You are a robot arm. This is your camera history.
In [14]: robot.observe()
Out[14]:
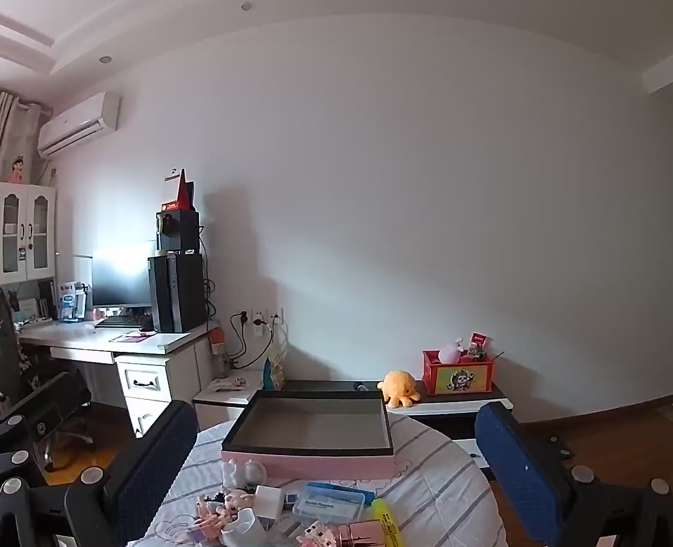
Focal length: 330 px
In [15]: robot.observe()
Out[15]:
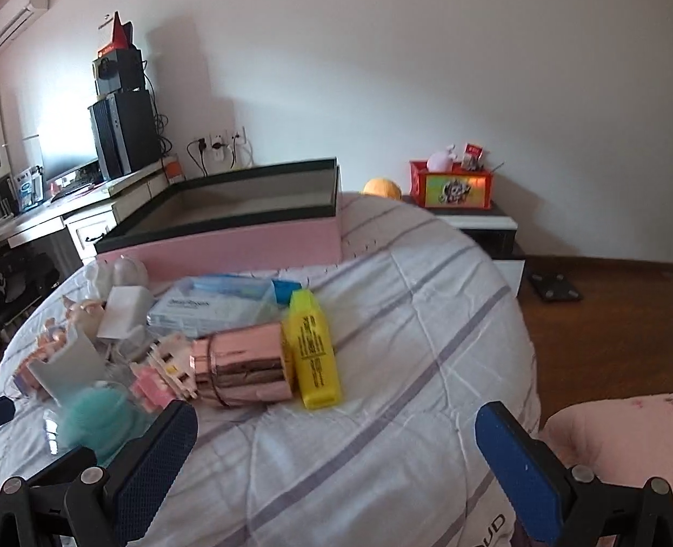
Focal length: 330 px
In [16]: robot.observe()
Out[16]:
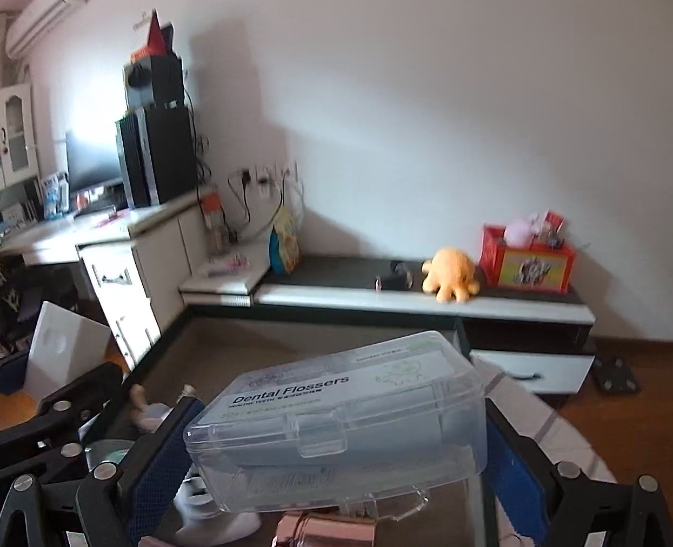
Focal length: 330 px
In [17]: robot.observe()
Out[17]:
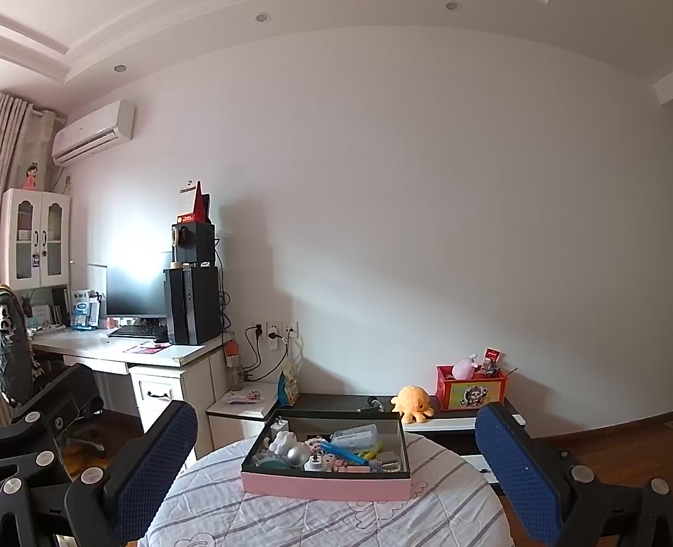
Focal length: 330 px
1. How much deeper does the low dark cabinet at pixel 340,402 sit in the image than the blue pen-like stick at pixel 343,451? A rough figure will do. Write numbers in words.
One hundred two centimetres
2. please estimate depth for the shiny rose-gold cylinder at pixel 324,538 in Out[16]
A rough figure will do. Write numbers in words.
Thirteen centimetres
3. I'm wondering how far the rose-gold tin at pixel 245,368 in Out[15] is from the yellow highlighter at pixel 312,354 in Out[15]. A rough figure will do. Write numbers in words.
Four centimetres
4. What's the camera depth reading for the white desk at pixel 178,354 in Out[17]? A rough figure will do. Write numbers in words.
One hundred twenty-seven centimetres
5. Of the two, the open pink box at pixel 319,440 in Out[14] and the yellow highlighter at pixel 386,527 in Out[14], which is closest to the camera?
The yellow highlighter
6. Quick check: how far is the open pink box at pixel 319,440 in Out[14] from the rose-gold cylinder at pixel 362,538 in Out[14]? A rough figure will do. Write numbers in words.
Twenty-eight centimetres
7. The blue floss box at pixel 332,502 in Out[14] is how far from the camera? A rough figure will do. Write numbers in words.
Thirty-six centimetres
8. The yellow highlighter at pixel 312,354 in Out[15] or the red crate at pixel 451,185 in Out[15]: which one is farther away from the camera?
The red crate
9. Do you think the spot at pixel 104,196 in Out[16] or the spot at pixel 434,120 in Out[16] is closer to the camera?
The spot at pixel 434,120 in Out[16]
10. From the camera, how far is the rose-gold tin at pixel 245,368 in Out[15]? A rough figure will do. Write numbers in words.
Seventeen centimetres
